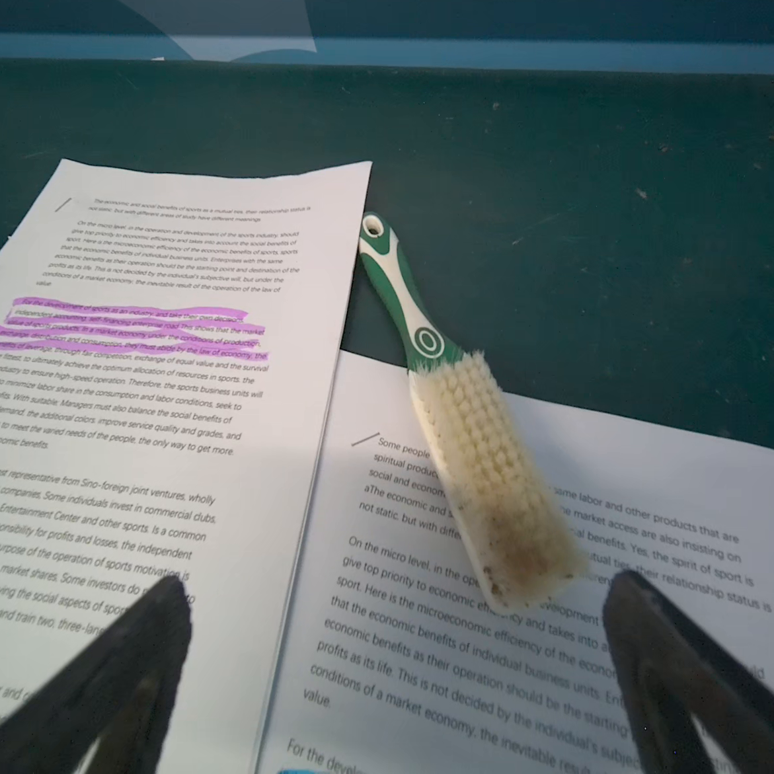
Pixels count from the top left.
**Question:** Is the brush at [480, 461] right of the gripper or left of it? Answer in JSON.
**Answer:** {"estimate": "right"}

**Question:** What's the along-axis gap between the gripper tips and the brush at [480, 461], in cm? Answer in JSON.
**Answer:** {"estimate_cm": 6.3}

